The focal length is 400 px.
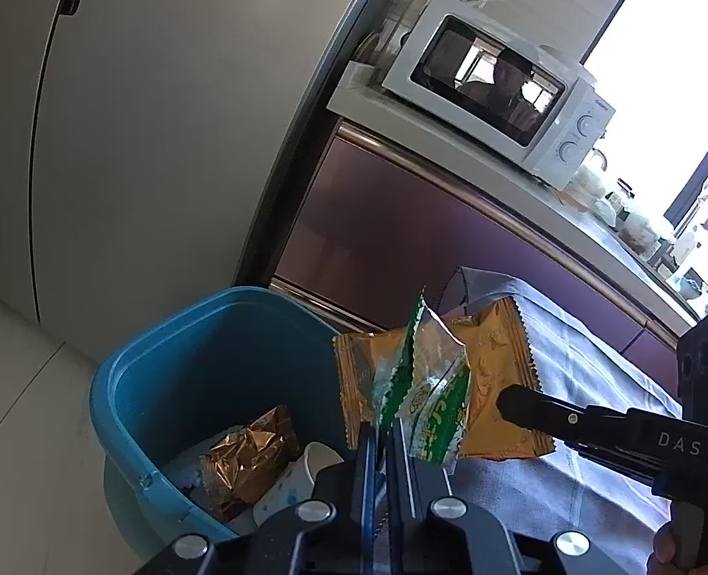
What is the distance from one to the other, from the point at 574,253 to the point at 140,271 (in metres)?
0.800

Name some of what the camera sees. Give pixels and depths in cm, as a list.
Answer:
- paper cup (296, 481): 27.7 cm
- gold wrapper (244, 462): 29.6 cm
- orange wrapper (496, 378): 19.5 cm
- striped grey cloth (586, 494): 21.6 cm
- blue bin (167, 378): 28.3 cm
- green-and-white wrapper (431, 391): 13.4 cm

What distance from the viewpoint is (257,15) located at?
432 mm

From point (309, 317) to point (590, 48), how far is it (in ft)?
4.033

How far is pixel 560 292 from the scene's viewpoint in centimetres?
67.2

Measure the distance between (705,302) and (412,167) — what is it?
1364mm

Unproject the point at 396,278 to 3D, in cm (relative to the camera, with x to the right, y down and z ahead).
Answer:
(7.7, -1.7, 71.5)

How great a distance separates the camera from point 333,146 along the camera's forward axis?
61.3cm

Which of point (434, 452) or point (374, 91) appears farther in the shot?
point (374, 91)

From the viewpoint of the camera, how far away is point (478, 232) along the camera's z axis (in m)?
0.645

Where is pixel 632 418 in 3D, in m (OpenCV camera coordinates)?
(0.120, 0.053, 0.134)

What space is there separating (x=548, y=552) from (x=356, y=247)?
0.652 metres

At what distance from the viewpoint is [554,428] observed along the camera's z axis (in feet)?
0.562

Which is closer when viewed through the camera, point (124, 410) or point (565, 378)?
point (124, 410)

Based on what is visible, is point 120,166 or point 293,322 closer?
point 293,322

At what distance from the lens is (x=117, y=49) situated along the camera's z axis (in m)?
0.461

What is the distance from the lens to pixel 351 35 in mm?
516

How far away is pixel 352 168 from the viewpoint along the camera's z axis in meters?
0.626
